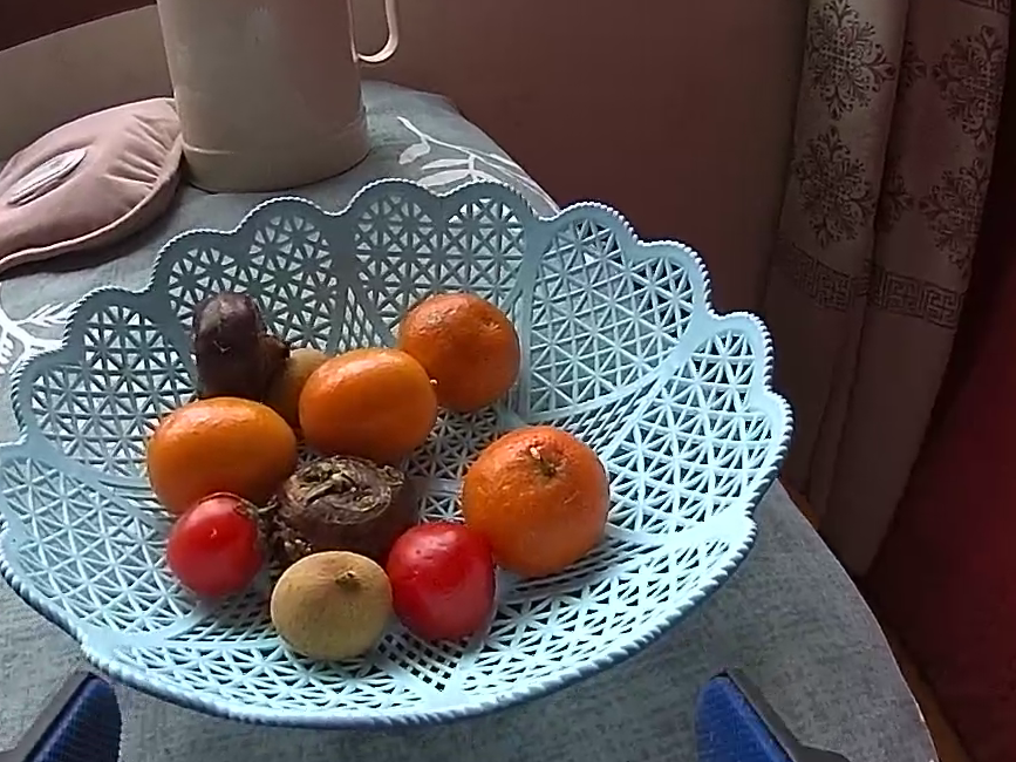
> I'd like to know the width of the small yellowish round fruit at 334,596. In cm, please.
about 2.8 cm
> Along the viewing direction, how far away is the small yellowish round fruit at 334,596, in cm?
about 16.2 cm
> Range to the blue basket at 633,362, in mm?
about 223 mm
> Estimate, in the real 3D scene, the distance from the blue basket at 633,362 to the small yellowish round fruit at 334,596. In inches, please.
about 5.0 in
